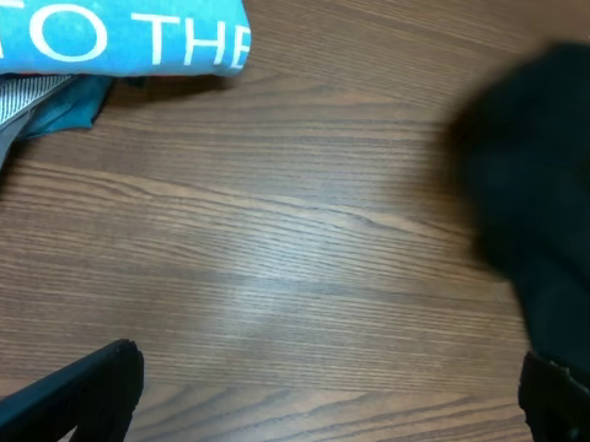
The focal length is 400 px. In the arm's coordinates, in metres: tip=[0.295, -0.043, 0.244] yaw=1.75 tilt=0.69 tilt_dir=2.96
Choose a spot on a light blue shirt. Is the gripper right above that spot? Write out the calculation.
Light blue shirt: at (107, 37)
Where the gripper would land: (245, 314)
Error right in the image ≈ -0.103 m
Error up in the image ≈ 0.174 m
Image right, in the arm's axes = (cos(yaw), sin(yaw)) = (cos(1.75), sin(1.75)) = (-0.178, 0.984)
Image up, in the arm's axes = (-sin(yaw), cos(yaw)) = (-0.984, -0.178)
Move = error right × image right + error up × image up = -0.103 × (-0.178, 0.984) + 0.174 × (-0.984, -0.178) = (-0.153, -0.132) m
Target = tip + move = (0.295, -0.043) + (-0.153, -0.132) = (0.142, -0.175) m
Distance to move = √((-0.153)² + (-0.132)²) = 0.202 m
Lined up (within 0.02 m)? 0.202 ≥ 0.02, so no
